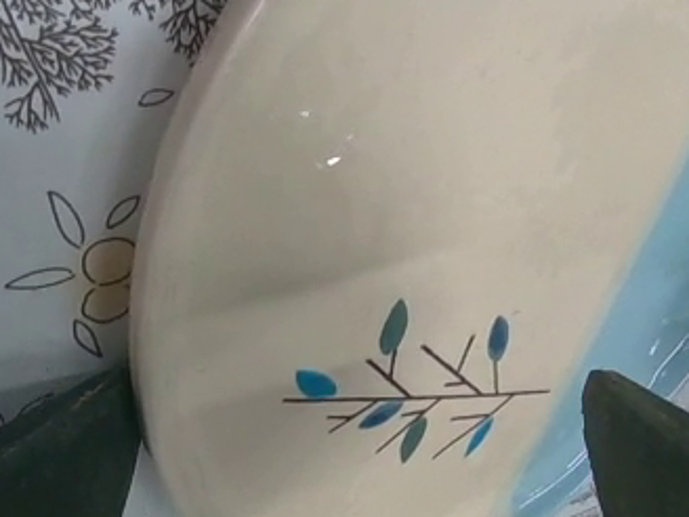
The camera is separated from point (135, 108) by 13 cm.
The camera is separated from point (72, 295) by 14 cm.
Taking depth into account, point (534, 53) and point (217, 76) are 7 cm apart.
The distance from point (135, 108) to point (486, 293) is 9 cm.
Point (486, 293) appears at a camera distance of 19 cm.
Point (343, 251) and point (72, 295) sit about 5 cm from each other.
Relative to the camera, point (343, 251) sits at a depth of 16 cm.
